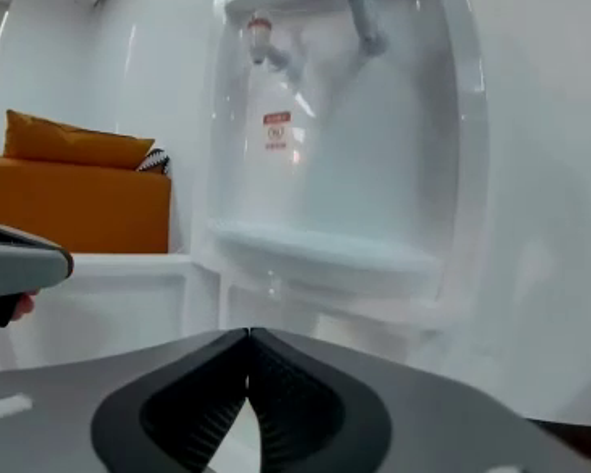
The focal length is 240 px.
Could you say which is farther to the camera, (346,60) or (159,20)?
(159,20)

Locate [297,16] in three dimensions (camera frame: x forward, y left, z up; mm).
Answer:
(229, -13, 261)

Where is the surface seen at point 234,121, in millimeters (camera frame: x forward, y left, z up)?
(262, 69, 135)

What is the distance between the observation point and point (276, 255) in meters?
0.208

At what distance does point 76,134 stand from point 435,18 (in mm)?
931

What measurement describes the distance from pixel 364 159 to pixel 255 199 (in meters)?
0.125

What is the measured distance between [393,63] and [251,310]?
1.148 ft

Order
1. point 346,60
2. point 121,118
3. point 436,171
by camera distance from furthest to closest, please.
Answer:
1. point 121,118
2. point 346,60
3. point 436,171

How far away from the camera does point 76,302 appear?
24.0cm

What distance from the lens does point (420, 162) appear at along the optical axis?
0.184 metres

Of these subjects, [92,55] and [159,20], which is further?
[92,55]

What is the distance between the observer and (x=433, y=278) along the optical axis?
174 mm

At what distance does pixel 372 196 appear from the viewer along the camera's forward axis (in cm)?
21.5

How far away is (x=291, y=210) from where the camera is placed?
0.254 metres

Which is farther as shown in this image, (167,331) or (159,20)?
(159,20)

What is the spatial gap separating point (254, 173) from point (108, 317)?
0.908 ft

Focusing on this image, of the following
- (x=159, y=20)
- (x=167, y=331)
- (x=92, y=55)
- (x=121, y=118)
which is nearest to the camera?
(x=167, y=331)

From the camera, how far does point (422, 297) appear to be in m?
0.180

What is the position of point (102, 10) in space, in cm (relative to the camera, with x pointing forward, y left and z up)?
(157.0, 213.4, 261.8)

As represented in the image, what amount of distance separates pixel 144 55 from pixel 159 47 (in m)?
0.188

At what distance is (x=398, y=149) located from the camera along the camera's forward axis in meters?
0.193

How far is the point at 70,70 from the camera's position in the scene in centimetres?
161.0

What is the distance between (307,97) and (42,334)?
0.452 meters
